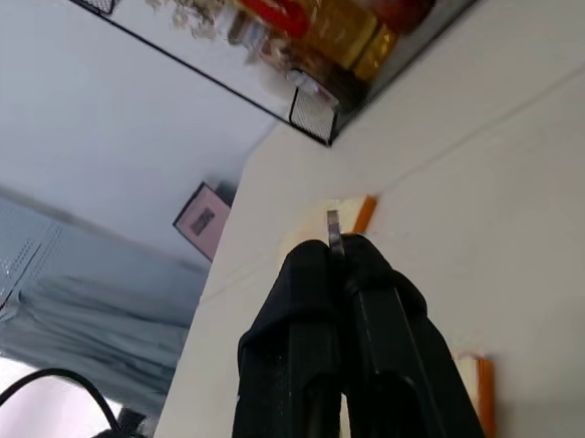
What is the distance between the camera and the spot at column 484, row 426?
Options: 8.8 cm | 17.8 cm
17.8 cm
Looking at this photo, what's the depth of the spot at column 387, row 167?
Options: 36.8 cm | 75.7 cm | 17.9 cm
36.8 cm
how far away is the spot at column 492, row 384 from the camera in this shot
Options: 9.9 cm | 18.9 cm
18.9 cm
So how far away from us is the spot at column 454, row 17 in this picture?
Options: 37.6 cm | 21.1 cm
37.6 cm
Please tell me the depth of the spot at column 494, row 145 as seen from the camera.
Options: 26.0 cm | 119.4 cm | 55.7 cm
26.0 cm
